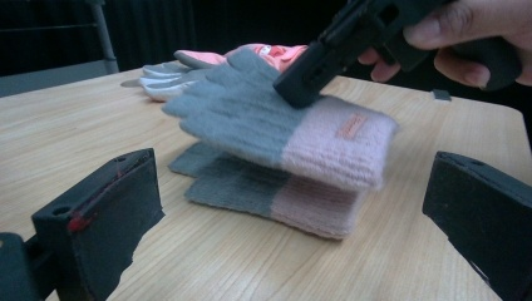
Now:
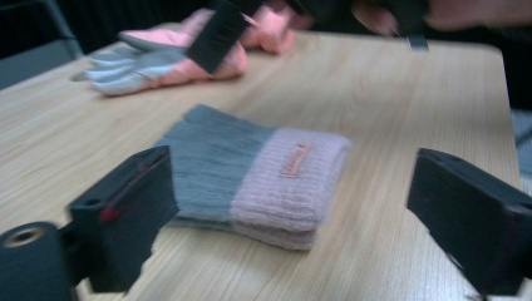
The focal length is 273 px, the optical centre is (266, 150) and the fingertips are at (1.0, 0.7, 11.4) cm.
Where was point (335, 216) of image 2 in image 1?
[366, 220]
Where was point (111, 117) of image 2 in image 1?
[157, 117]
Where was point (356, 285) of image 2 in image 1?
[388, 279]
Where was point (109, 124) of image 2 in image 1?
[155, 122]
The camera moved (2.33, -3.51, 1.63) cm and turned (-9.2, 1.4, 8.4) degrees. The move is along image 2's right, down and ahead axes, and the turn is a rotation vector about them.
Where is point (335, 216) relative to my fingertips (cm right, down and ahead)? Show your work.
Match in image 1: (366, 220)
Lens distortion: small
With the camera's turn undone = (366, 220) rotated by (9.2, -1.4, -8.4) degrees = (362, 160)
Disparity in y = 160 - 216 = -56 px
Pixels from centre = 160 - 150 = 10 px
Depth = (focal length × move down - pixels from centre × move ahead) / disparity = (273 × (-3.51) - 10 × 1.63) / (-56) = (-958.23 - 16.3) / (-56) = -974.53 / (-56) = 17.4 cm
Right of the camera = (x - centre x) × depth / focal length = (335 - 266) × 17.4 / 273 = 4.4 cm
Down from the camera = (y - centre y) × depth / focal length = (216 - 150) × 17.4 / 273 = 4.2 cm
Offset = (right, down, depth) - fingertips = (4.4, 4.2, 17.4) - (1.0, 0.7, 11.4) = (3.4, 3.5, 6.0) cm
Would closing now pinch that exact spot? no
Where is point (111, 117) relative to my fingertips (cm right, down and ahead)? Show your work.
Match in image 1: (157, 117)
Lens distortion: small
With the camera's turn undone = (157, 117) rotated by (9.2, -1.4, -8.4) degrees = (139, 89)
Disparity in x = 139 - 111 = 28 px
Pixels from centre = 139 - 266 = -127 px
Depth = (focal length × move right - pixels from centre × move ahead) / disparity = (273 × 2.33 - (-127) × 1.63) / 28 = (636.09 - (-207.01)) / 28 = 843.1 / 28 = 30.1 cm
Right of the camera = (x - centre x) × depth / focal length = (111 - 266) × 30.1 / 273 = -17.1 cm
Down from the camera = (y - centre y) × depth / focal length = (117 - 150) × 30.1 / 273 = -3.6 cm
Offset = (right, down, depth) - fingertips = (-17.1, -3.6, 30.1) - (1.0, 0.7, 11.4) = (-18.1, -4.3, 18.7) cm
Would closing now pinch that exact spot? no
